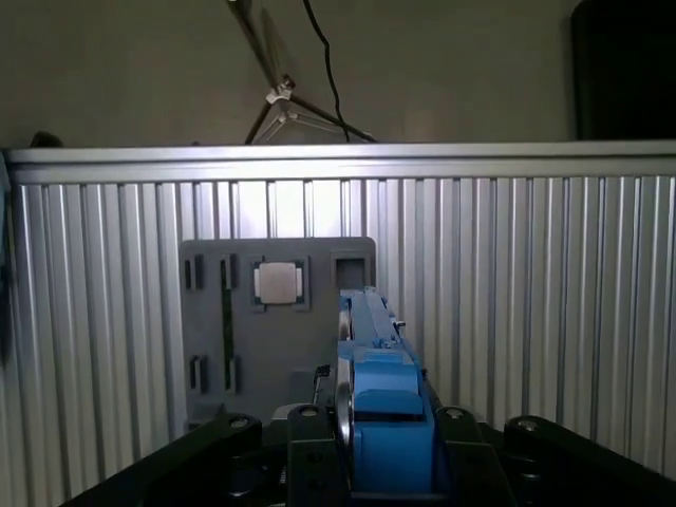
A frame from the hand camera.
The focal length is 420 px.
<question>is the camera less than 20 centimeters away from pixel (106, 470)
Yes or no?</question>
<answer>No.</answer>
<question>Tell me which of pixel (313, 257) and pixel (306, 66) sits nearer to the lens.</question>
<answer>Pixel (313, 257).</answer>
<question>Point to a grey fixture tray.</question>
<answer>(211, 317)</answer>
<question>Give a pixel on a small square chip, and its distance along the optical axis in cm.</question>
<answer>(278, 283), 42.7 centimeters</answer>
